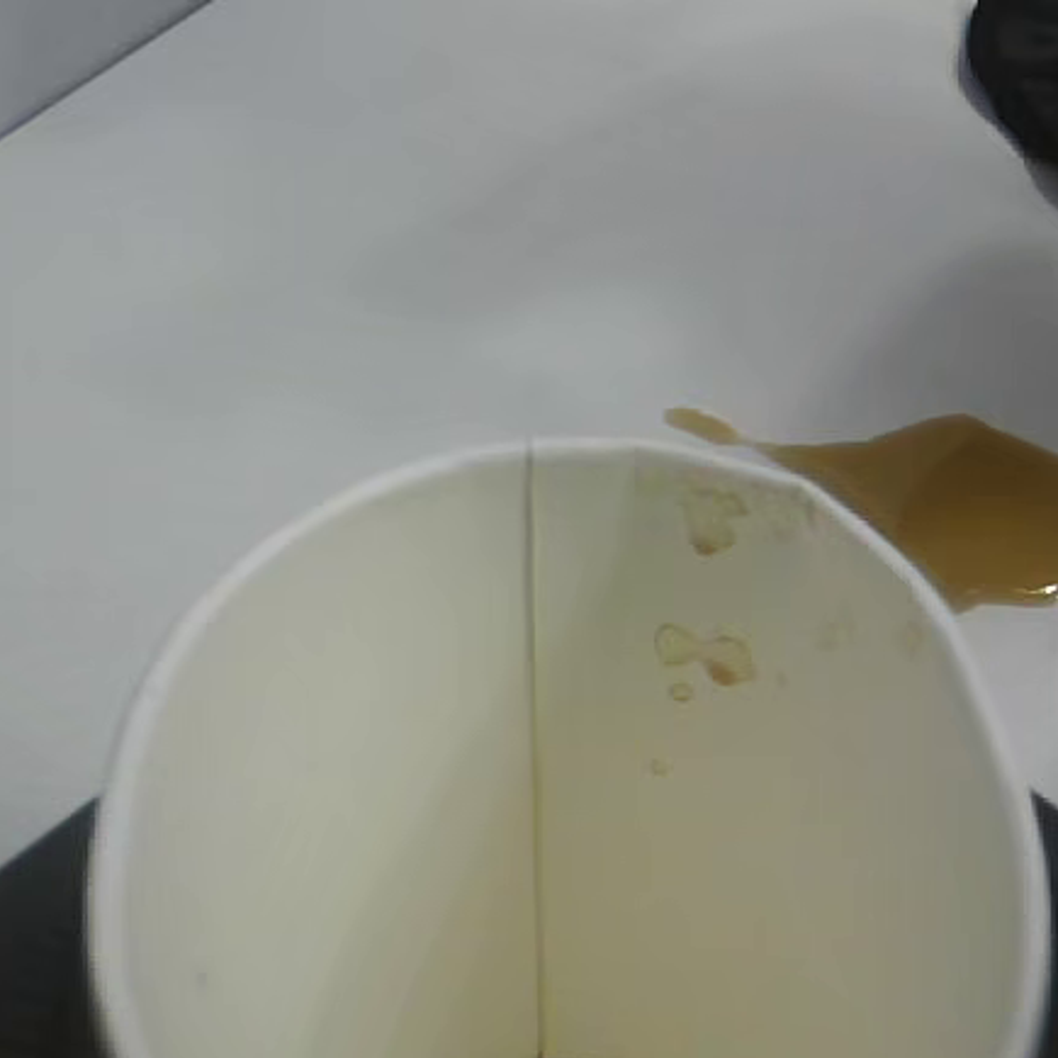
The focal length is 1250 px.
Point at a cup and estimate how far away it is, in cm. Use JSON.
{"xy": [558, 854], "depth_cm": 14.4}
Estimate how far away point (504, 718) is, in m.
0.128
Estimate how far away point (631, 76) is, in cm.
33.1
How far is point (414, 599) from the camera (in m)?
0.113
